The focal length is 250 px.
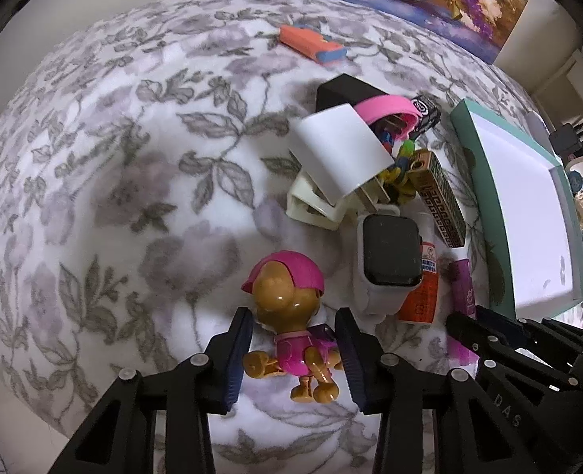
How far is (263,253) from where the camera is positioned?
0.148 metres

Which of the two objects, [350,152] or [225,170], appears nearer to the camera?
[350,152]

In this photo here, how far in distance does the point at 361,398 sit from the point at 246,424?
9.8 centimetres

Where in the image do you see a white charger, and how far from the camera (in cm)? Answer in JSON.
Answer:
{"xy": [340, 153], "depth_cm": 10.9}

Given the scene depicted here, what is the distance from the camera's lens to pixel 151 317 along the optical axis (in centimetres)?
12.9

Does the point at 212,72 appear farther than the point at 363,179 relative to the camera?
Yes

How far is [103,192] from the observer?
147 millimetres

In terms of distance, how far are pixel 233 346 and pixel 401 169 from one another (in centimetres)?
13.2

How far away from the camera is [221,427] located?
11.3cm

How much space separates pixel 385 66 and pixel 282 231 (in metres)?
0.235

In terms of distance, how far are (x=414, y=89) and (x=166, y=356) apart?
1.090 ft

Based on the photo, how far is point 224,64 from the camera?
19.4 cm

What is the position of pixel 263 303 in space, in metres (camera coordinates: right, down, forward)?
(-0.011, 0.027, 0.096)

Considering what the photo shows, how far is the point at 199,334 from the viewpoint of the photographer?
13.0 centimetres

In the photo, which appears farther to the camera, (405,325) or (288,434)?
(405,325)

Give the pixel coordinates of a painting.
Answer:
[411, 2]

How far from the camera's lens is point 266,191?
0.522 feet

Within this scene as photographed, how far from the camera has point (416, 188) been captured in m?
0.135

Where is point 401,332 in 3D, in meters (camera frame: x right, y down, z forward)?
(0.074, 0.063, 0.142)
